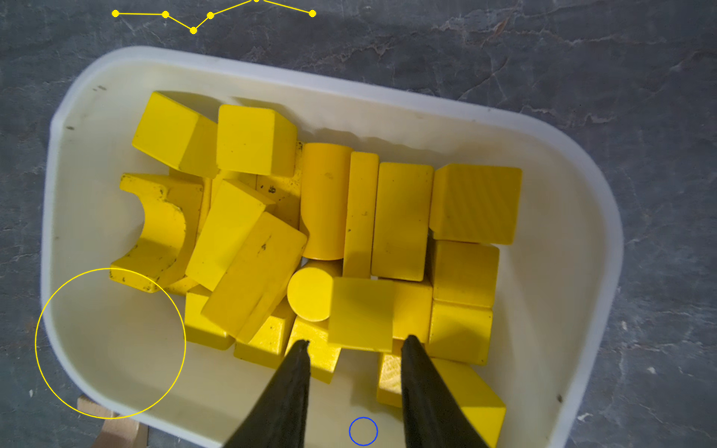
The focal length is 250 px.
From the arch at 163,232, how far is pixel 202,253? 2.8 cm
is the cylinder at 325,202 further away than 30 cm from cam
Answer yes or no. no
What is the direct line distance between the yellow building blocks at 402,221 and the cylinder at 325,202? 4.3 cm
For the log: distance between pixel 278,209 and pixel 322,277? 4.7 cm
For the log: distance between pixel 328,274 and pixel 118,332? 12.4 cm
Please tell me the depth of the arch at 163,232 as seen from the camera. 15.3 cm
